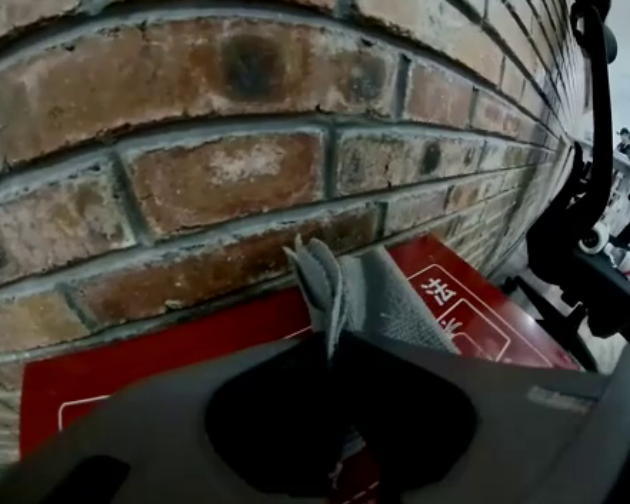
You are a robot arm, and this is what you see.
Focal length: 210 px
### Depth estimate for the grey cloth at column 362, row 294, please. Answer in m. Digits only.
0.123

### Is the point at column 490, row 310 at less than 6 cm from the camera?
nope

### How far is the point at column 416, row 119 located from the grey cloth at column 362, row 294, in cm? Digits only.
14.6

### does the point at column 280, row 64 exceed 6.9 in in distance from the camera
nope

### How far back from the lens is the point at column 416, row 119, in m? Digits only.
0.146

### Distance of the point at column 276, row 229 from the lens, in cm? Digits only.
14.5

